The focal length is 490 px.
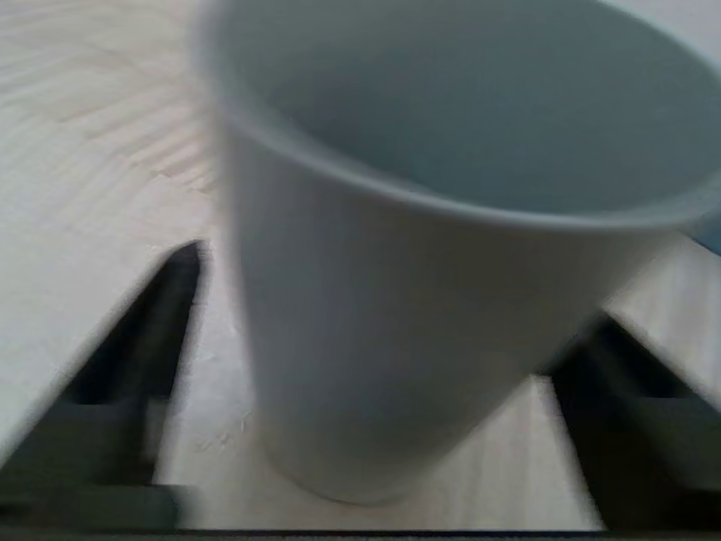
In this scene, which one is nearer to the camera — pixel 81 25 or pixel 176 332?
pixel 176 332

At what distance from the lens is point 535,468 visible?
0.527 feet

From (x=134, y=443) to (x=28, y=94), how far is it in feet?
0.813

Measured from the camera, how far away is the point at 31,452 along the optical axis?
66 mm

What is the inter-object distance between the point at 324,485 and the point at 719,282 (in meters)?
0.222

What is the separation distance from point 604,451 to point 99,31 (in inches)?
13.94

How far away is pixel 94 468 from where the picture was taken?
0.212 feet

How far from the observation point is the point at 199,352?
16.2cm

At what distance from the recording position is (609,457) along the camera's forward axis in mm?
87

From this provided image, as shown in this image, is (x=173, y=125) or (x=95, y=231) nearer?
(x=95, y=231)

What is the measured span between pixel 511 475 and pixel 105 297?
149 millimetres

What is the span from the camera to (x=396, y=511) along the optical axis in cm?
14.1

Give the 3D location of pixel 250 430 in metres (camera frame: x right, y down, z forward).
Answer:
(-0.034, 0.049, 0.147)

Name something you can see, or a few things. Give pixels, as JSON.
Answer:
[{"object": "cup", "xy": [418, 300]}]

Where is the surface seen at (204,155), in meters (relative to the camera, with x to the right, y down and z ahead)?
(-0.077, -0.057, 0.236)

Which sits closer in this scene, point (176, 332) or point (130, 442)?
point (130, 442)

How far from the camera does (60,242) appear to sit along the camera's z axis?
18.0cm

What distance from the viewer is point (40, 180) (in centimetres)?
20.1
